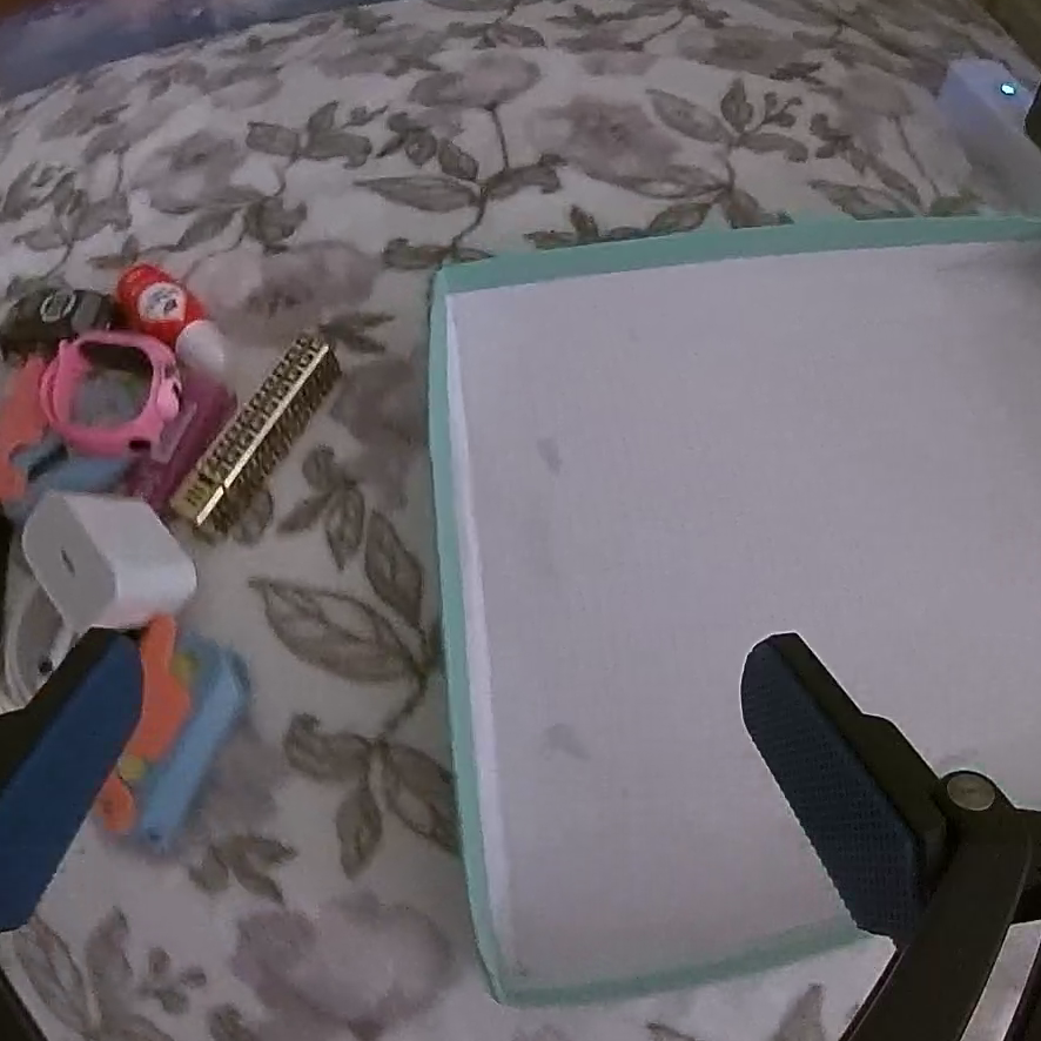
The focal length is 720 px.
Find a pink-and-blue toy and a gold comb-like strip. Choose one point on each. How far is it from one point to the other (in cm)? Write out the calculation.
Pink-and-blue toy: at (178, 741), depth ≈ 18.9 cm
Gold comb-like strip: at (266, 436), depth ≈ 24.1 cm
Gap across the image ≈ 9.2 cm
Depth gap = 24.1 − 18.9 = 5.2 cm
Total distance = √(gap across the image² + depth gap²) = √(9.2² + 5.2²) = 10.6 cm
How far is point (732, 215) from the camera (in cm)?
28.2
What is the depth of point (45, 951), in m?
0.170
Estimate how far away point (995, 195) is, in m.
0.269
